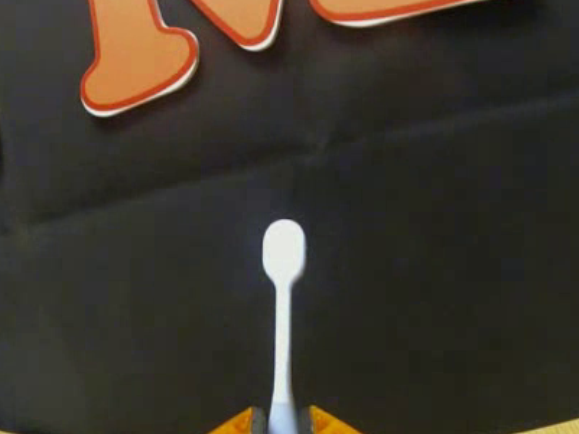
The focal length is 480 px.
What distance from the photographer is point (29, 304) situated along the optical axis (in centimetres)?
43.5

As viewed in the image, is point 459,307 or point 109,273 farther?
point 109,273

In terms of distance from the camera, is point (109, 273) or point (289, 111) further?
point (109, 273)

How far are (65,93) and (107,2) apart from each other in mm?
100

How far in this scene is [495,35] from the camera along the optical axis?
256 mm

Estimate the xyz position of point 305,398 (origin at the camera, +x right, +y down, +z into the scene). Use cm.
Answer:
(1.4, 17.1, 35.7)

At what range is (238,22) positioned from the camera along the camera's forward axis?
0.302 metres

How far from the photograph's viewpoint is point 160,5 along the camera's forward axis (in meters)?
0.319

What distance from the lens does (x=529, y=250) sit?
283mm

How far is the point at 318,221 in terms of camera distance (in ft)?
1.057

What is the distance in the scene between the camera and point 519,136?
10.60 inches

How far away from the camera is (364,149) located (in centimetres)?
30.1

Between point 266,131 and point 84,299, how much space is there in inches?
9.99

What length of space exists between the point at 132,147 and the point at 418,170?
0.728 feet

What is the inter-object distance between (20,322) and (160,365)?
0.636 ft

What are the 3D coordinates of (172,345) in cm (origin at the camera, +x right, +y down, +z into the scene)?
(-10.2, 12.8, 38.4)

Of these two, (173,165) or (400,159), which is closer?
(400,159)

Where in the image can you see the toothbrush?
(283, 330)

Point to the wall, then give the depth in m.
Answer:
(503,258), 0.290 m
